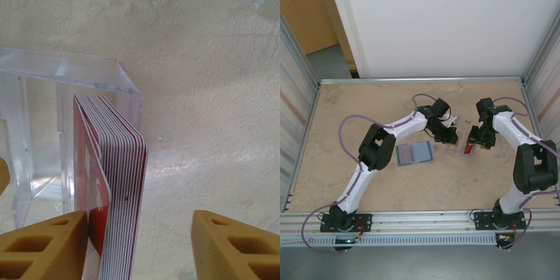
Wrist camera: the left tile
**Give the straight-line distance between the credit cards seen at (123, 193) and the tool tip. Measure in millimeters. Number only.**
21

